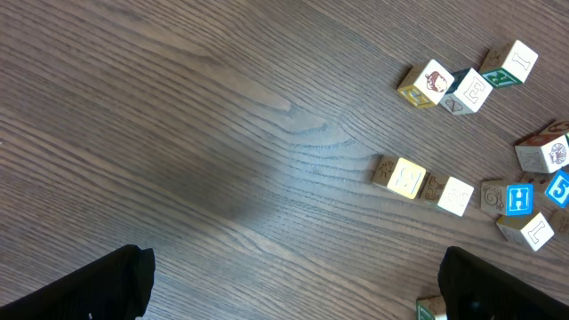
The distance between the camera and the point at x=492, y=232 comes out to 32.2 cm.
The camera is separated from the point at x=482, y=136 by 31.0 cm.
The estimated distance from the point at x=492, y=232 to the point at x=46, y=131 is 45.1 cm.
The depth of the point at x=144, y=19 is 24.3 cm.
The estimated depth of the point at x=331, y=20 from the camera is 27.1 cm.
The straight-line distance between the point at x=98, y=28 and the point at x=144, y=19 is 3.8 cm.
